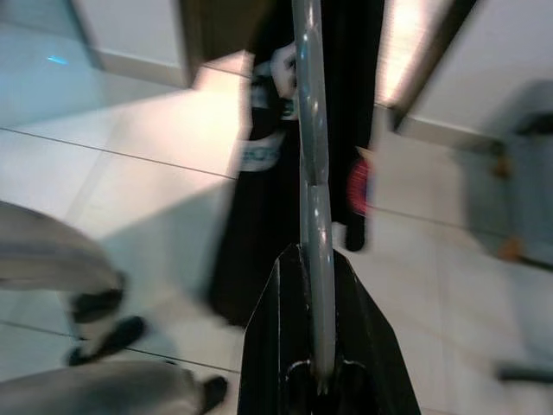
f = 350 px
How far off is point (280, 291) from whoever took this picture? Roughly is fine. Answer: It's 8 centimeters away.
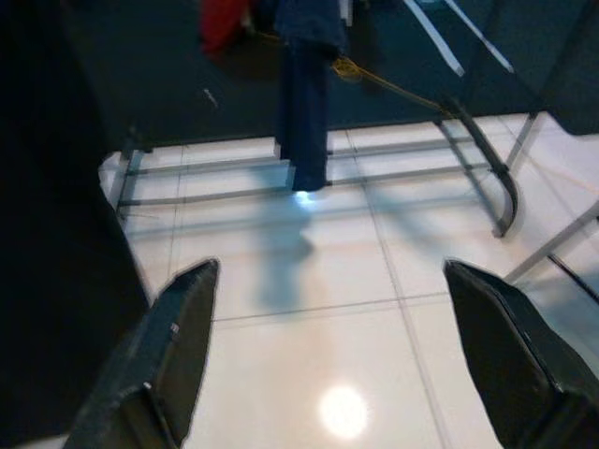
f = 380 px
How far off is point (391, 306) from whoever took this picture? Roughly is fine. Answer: It's 82 centimeters away.
